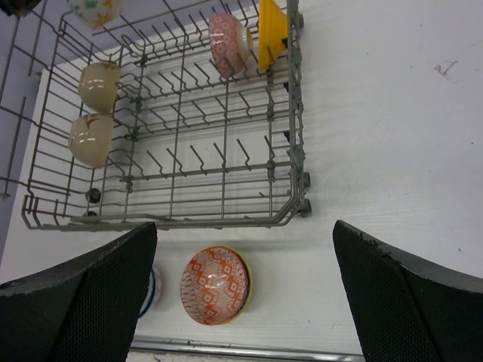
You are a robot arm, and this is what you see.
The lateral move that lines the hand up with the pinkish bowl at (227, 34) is 33 mm left.
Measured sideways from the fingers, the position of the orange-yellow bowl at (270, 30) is 37 mm right.
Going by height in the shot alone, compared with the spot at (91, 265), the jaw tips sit higher.
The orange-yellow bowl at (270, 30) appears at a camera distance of 467 mm.
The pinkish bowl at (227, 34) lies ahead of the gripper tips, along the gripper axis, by 434 mm.
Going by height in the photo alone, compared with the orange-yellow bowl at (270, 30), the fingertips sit lower.
